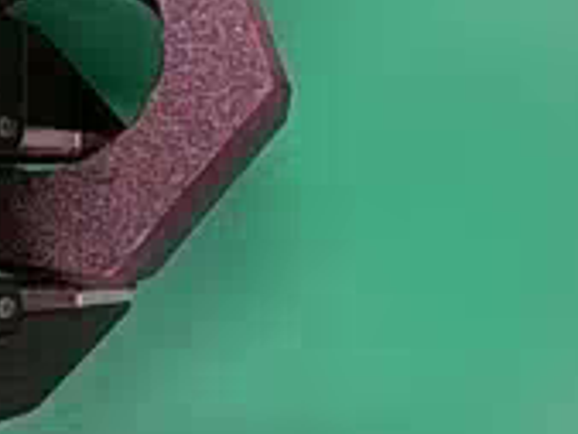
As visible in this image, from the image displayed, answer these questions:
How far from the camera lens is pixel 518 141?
0.289 m

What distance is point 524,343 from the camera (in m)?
0.290

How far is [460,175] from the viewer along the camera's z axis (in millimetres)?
277

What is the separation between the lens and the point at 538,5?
0.968 ft

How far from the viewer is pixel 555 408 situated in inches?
11.72

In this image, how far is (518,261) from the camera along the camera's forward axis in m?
0.289

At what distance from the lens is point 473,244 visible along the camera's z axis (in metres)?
0.279

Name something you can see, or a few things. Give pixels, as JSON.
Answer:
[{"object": "nut", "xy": [217, 42]}]

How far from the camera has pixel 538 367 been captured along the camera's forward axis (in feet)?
0.963
